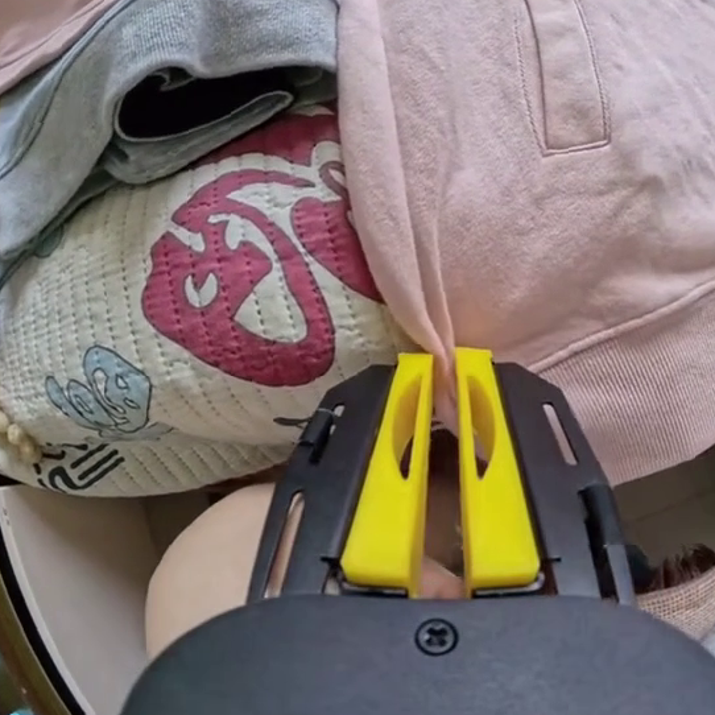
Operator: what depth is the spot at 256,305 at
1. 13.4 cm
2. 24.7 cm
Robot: 2
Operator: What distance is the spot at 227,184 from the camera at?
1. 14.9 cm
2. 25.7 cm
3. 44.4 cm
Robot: 2
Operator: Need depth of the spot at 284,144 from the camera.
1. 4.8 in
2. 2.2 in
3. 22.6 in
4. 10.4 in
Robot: 4
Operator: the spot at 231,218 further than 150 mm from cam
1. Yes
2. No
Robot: 1
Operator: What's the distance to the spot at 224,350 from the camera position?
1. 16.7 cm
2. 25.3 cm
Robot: 2
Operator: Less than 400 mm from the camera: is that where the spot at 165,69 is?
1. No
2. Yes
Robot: 2
